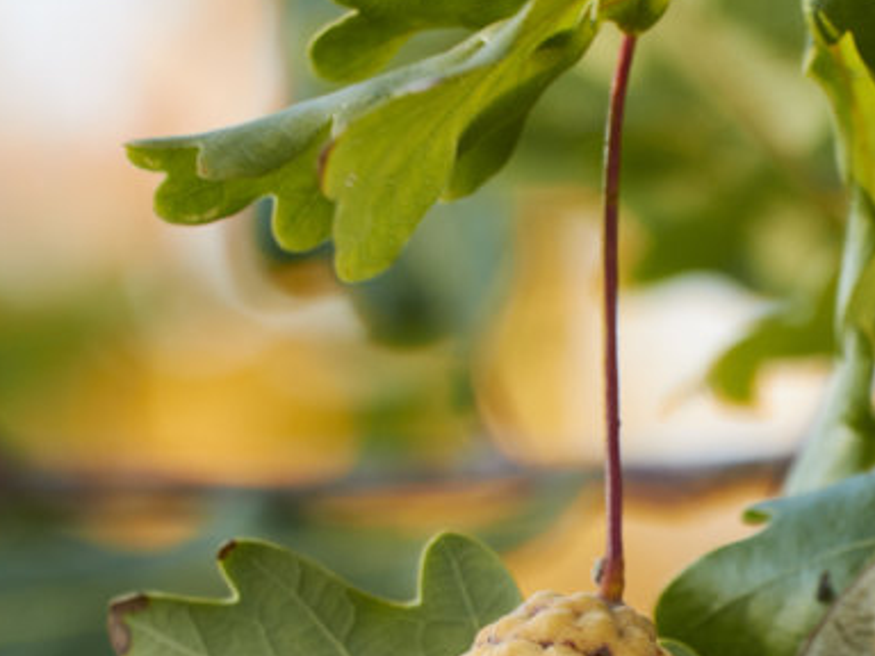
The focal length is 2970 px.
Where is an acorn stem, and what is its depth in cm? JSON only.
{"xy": [607, 331], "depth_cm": 22.5}
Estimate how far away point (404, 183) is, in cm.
21.7
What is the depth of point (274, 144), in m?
0.21
